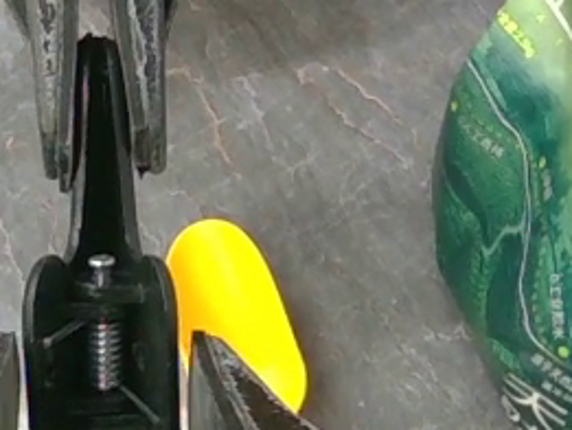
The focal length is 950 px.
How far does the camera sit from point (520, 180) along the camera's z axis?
45.4cm

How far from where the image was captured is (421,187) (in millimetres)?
586

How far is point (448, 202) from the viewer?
1.627ft

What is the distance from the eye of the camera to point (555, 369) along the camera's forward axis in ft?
1.431

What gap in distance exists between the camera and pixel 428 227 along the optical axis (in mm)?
574

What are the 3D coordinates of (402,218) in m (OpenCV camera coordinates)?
(0.065, 0.002, 0.578)

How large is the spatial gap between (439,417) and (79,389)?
0.402 metres

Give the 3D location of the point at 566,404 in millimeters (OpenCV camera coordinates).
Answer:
(120, 84, 440)

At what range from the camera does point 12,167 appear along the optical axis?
1.977 ft

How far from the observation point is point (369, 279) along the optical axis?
0.560m

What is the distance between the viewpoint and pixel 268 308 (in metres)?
0.498

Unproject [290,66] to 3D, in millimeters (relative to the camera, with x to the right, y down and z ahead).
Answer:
(0, -96, 629)

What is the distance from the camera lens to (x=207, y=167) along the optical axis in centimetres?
59.7

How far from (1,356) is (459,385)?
42.9cm
